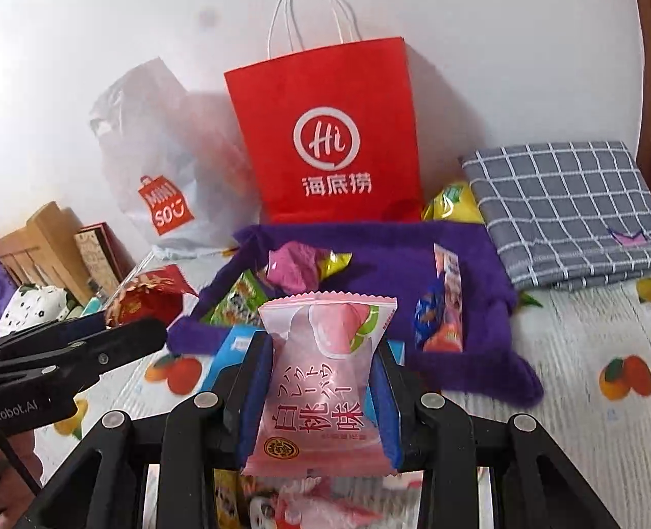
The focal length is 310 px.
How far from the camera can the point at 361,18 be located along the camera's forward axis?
34.2 centimetres

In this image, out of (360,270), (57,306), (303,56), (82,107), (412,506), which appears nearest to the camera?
(412,506)

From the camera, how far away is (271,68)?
1.058 ft

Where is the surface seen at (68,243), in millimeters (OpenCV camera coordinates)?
(-776, -62, 716)

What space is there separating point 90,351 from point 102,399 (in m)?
0.285

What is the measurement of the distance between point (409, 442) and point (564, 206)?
0.432 meters

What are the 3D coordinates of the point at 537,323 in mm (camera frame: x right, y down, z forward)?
(223, 63, 271)

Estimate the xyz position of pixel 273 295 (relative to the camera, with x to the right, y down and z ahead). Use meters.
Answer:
(-0.055, 0.033, 0.329)

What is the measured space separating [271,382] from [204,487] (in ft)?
0.186

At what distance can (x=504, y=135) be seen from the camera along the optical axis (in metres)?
0.407

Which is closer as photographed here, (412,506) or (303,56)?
(412,506)

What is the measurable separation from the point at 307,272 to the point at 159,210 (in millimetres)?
290

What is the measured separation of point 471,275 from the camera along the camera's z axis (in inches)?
13.39

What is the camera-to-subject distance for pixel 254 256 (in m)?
0.440

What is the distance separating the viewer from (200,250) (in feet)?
1.656

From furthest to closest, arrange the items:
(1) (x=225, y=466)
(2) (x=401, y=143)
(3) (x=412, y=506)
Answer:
(2) (x=401, y=143) → (3) (x=412, y=506) → (1) (x=225, y=466)

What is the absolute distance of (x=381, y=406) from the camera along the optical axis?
0.087m

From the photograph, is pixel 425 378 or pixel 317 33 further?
pixel 317 33

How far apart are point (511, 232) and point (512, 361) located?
0.569 ft

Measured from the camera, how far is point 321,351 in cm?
10.5

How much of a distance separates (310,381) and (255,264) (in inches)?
13.74

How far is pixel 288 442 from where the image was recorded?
3.65 inches

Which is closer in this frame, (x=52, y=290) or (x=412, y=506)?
(x=412, y=506)
